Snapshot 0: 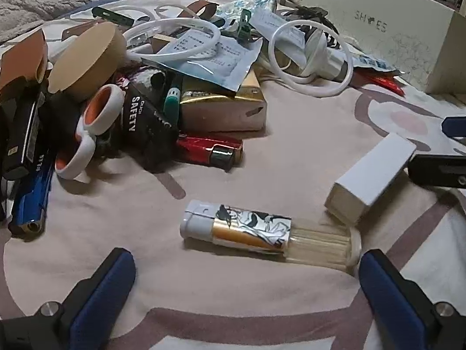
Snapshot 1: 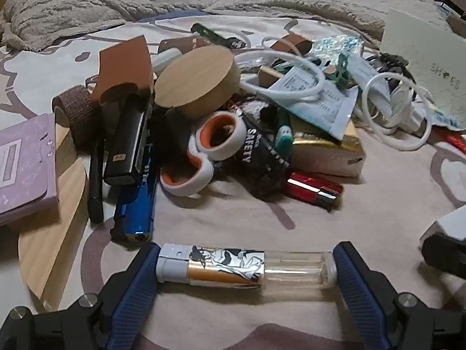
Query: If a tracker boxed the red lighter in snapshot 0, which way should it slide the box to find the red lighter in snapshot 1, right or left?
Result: right
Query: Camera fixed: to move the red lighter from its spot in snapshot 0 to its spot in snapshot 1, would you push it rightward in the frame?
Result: yes
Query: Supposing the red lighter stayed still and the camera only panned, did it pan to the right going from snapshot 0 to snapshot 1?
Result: no
